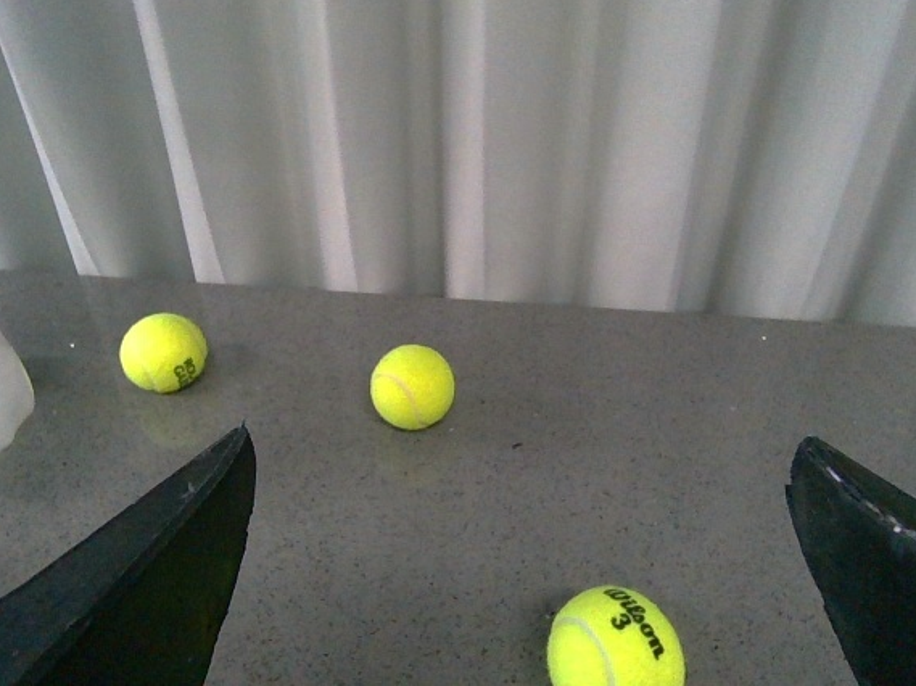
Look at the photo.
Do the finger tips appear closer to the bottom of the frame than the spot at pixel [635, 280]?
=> Yes.
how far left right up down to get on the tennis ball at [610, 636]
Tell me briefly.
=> About 0.064 meters right and 0.219 meters down.
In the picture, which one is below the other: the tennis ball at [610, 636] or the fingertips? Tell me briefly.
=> The tennis ball at [610, 636] appears below the fingertips in the picture.
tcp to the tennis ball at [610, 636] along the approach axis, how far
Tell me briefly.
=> 0.109 meters ahead.
